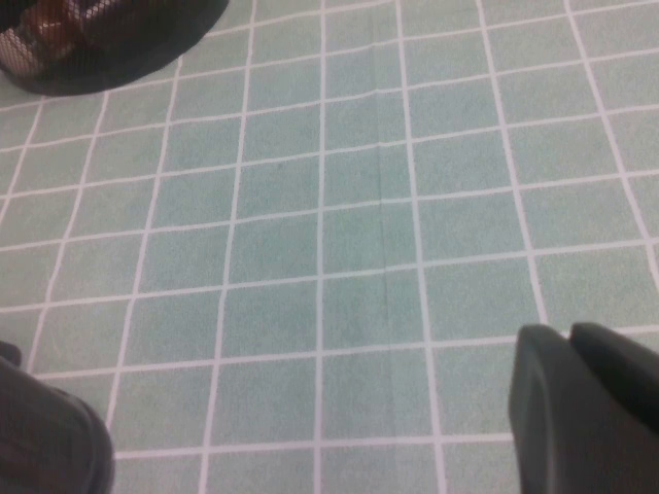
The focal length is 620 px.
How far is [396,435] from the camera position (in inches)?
10.22

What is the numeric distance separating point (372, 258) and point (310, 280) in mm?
32

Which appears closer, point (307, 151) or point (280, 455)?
point (280, 455)

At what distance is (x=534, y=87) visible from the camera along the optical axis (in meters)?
0.34

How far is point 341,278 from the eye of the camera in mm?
305

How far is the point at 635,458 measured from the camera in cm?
6.8

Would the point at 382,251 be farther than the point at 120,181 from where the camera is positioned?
No

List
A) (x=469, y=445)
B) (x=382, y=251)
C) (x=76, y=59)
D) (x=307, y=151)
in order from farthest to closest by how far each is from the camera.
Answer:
(x=76, y=59)
(x=307, y=151)
(x=382, y=251)
(x=469, y=445)

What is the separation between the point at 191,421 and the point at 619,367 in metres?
0.22

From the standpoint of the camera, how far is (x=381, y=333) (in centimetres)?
28.5

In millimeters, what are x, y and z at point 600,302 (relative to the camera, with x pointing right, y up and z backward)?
(118, -18, -271)

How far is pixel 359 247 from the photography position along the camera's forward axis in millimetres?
312

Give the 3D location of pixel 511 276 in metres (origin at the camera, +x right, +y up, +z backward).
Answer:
(0.084, -0.007, -0.286)

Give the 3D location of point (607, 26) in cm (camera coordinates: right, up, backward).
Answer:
(15.8, 13.2, -35.5)

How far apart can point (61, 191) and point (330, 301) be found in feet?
0.62

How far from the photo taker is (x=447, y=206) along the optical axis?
314 millimetres

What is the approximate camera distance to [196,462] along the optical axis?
27.2cm

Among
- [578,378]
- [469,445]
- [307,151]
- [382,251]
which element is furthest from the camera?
[307,151]

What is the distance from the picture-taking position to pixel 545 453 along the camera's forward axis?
10.0 cm

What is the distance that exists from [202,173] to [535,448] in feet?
0.96

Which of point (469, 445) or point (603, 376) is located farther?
point (469, 445)

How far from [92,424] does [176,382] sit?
40 millimetres

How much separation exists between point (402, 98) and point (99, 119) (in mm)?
196
